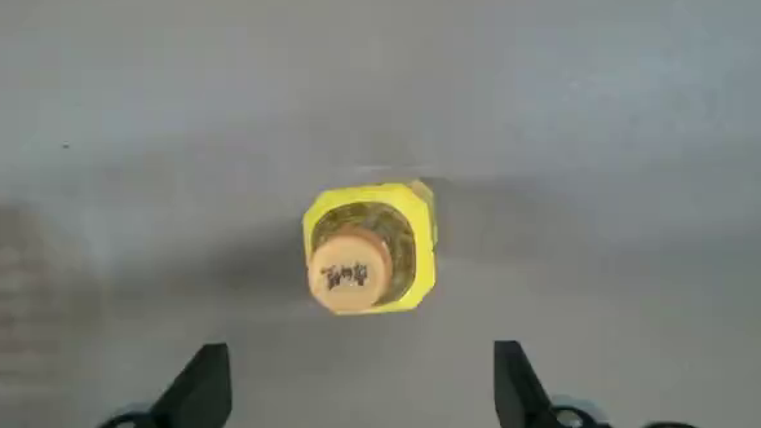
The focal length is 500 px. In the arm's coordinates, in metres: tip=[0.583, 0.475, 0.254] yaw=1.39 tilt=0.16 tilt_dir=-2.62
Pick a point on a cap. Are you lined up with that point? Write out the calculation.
Cap: at (350, 270)
Where the gripper would land: (385, 309)
Offset right in the picture ~ -0.011 m
Offset up in the picture ~ 0.019 m
Picture right, in the arm's axes = (cos(yaw), sin(yaw)) = (cos(1.39), sin(1.39)) = (0.180, 0.984)
Picture up, in the arm's axes = (-sin(yaw), cos(yaw)) = (-0.984, 0.180)
Move = offset right * picture right + offset up * picture up = -0.011 * (0.180, 0.984) + 0.019 * (-0.984, 0.180) = (-0.021, -0.007) m
Goal = tip + move = (0.583, 0.475) + (-0.021, -0.007) = (0.562, 0.468) m
Length of the move = sqrt((-0.021)**2 + (-0.007)**2) = 0.022 m
Lined up (within 0.02 m)? 0.022 >= 0.02, so no
